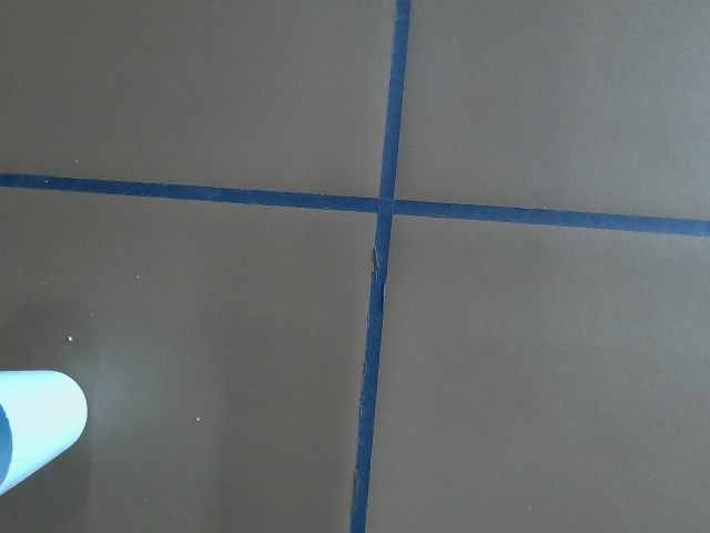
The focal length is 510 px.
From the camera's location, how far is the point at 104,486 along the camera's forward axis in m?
0.358

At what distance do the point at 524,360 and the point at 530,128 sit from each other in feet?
0.505

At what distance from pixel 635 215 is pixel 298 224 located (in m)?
0.222

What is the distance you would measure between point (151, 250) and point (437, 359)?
0.212 m

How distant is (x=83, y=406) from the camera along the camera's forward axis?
0.353 m

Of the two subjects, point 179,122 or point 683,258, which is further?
point 179,122

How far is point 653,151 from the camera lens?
335 mm

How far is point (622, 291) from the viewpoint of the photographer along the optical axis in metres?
0.333

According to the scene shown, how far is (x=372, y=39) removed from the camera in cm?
35.4

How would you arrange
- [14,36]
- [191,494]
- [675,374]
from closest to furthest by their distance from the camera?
[675,374] → [191,494] → [14,36]

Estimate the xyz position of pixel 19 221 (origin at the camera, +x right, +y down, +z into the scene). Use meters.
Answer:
(-0.245, -0.031, 0.371)

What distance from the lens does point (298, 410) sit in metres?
0.348

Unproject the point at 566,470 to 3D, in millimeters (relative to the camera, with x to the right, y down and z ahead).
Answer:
(136, 133, 332)

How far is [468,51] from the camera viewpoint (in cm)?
34.8

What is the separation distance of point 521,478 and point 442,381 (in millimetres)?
80

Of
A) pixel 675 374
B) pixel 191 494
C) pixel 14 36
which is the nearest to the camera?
pixel 675 374

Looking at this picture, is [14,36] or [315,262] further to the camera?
[14,36]

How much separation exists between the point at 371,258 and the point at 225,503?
195 mm

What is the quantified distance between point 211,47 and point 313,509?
0.327 metres

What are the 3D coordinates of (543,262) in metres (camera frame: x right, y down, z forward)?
(0.123, -0.001, 0.338)

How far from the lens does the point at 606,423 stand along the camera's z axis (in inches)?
13.02

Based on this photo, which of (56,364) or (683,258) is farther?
(56,364)

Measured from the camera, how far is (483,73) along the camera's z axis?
34.7cm
